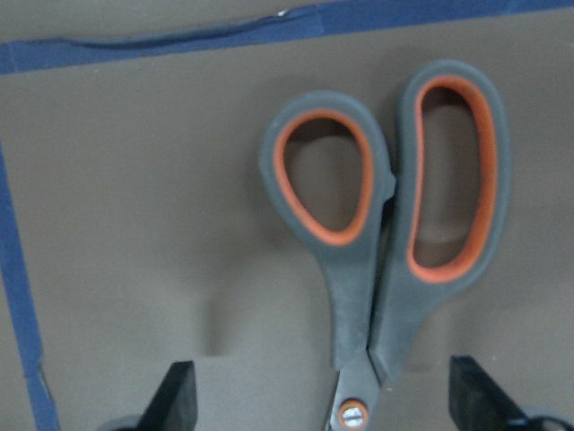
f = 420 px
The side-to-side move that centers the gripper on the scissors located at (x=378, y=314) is 0.7 in to the right.
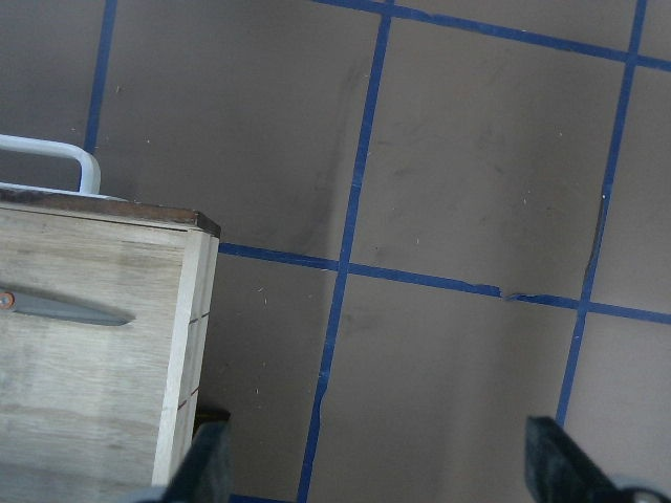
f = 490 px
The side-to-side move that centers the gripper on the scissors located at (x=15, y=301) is 9.0 in to the left.
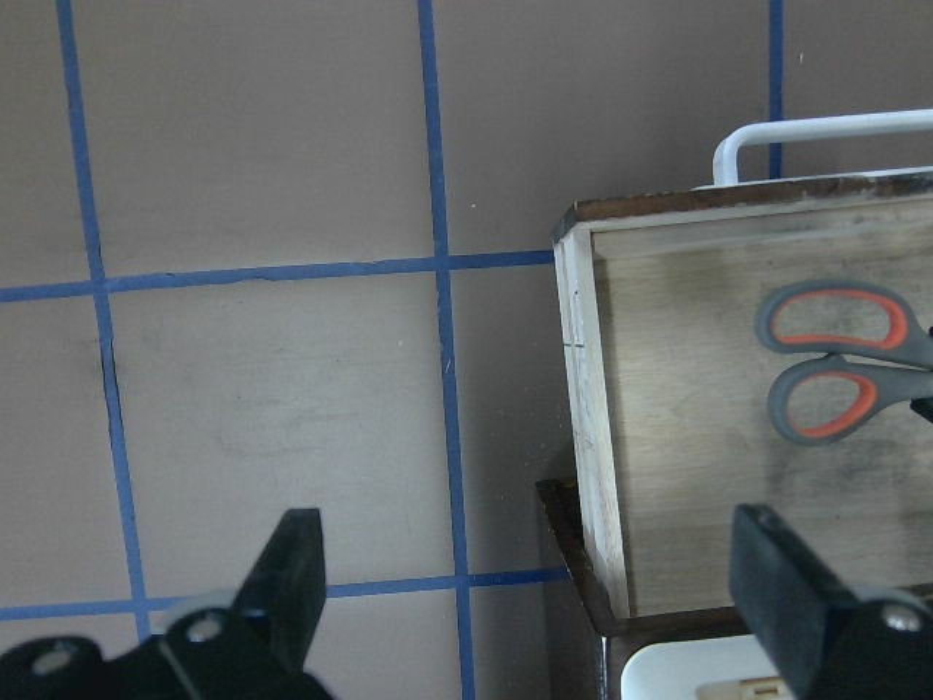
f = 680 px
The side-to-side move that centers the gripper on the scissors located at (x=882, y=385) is 8.1 in to the right.
